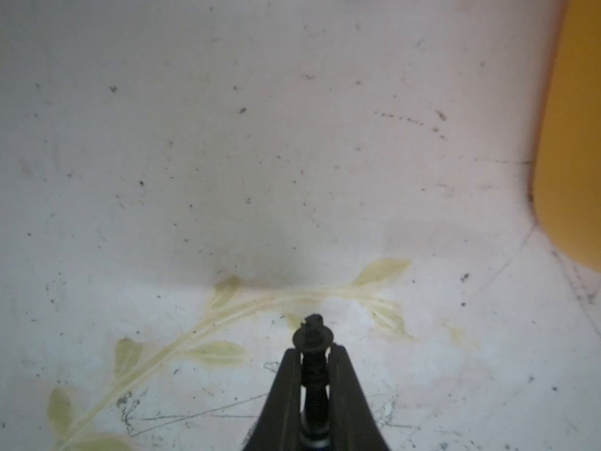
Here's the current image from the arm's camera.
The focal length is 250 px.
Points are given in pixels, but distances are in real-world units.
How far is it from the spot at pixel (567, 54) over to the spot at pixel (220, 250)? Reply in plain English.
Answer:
A string stretched from the spot at pixel (567, 54) to the spot at pixel (220, 250) would measure 15.8 centimeters.
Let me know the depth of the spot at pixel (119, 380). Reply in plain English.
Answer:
The distance between the lens and the spot at pixel (119, 380) is 13.2 centimeters.
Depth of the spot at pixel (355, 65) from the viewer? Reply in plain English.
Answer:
From the lens, the spot at pixel (355, 65) is about 10.3 centimeters away.
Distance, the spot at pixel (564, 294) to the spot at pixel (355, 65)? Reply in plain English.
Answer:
The real-world distance between the spot at pixel (564, 294) and the spot at pixel (355, 65) is approximately 15.2 centimeters.
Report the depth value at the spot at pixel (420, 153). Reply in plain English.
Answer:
Looking through the camera, the spot at pixel (420, 153) is about 11.0 centimeters away.
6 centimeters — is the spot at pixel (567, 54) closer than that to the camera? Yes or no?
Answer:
No.
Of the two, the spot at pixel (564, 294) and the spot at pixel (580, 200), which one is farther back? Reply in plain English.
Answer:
Of the spot at pixel (564, 294) and the spot at pixel (580, 200), the more distant from the viewpoint is the spot at pixel (564, 294).
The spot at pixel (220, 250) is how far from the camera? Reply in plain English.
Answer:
The estimated depth of the spot at pixel (220, 250) from the camera is 11.9 centimeters.
